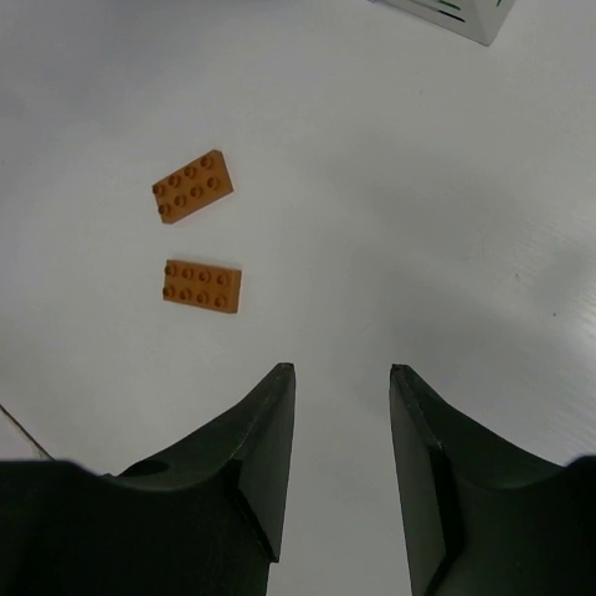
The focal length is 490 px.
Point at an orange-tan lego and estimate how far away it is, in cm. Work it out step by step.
Position in the image: (201, 183)
Opposite edges: (182, 168), (202, 206)
Span in pixels = sqrt((202 - 182)^2 + (206 - 168)^2) = 43 px
Actual span ≈ 3.2 cm
Depth = focal length * actual span / span in pixels = 490 * 3.2 / 43 = 36.5 cm
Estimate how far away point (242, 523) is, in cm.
7.6
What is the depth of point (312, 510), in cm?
33.8
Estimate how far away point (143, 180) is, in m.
0.385
